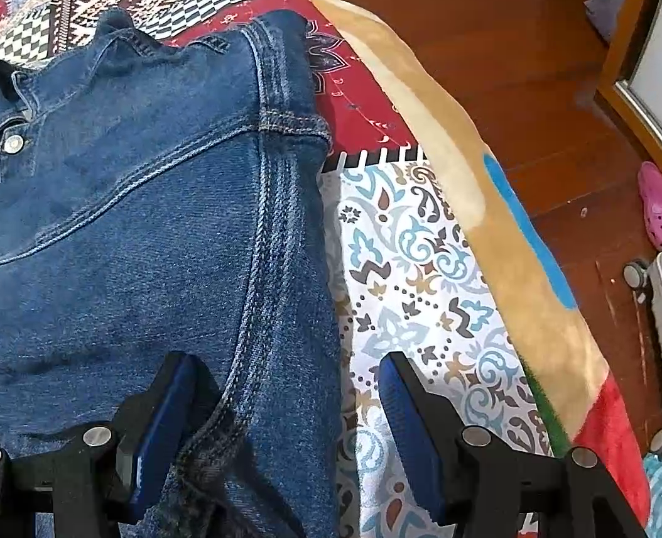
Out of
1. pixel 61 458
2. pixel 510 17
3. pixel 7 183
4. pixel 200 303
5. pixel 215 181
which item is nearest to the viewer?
pixel 61 458

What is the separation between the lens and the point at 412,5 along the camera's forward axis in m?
1.072

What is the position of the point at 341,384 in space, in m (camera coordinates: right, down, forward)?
(0.004, 0.039, 0.127)

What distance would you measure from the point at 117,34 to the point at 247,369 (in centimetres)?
27.7

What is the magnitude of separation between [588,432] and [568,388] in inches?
1.00

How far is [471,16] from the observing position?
1.020 m

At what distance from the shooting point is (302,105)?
0.516ft

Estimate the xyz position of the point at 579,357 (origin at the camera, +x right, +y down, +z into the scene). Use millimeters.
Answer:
(128, 44, 165)

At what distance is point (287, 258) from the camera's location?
4.97 inches

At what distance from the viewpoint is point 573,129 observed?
80.5 centimetres

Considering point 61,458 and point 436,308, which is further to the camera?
point 436,308

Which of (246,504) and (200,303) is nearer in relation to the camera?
(246,504)

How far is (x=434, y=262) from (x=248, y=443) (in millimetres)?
96

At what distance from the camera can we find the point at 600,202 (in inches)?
28.56

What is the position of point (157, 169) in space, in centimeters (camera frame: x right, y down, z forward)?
(-7.5, -4.4, 15.4)

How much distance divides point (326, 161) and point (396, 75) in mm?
95

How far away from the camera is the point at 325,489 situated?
0.329 feet

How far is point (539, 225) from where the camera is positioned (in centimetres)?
73.2

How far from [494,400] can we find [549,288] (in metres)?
0.084

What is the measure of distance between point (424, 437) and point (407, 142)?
142 millimetres

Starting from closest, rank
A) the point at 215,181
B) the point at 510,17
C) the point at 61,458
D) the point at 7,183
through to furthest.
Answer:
the point at 61,458 < the point at 215,181 < the point at 7,183 < the point at 510,17

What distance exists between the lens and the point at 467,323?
0.141 meters

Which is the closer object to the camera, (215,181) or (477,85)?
(215,181)
